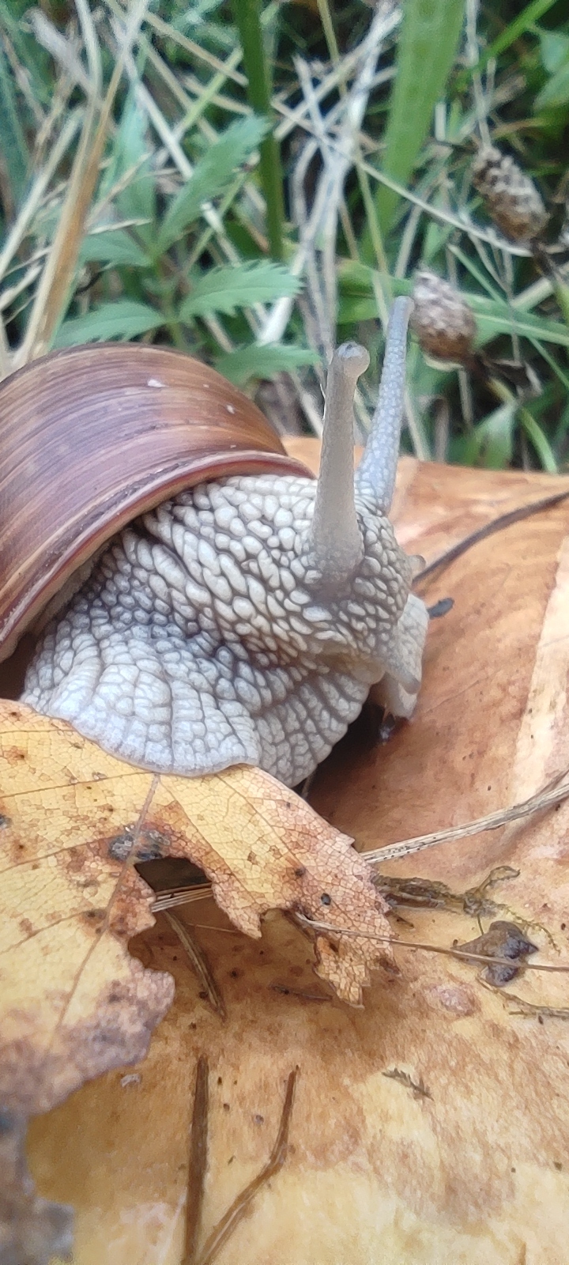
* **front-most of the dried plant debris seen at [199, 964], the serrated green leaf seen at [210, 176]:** the dried plant debris
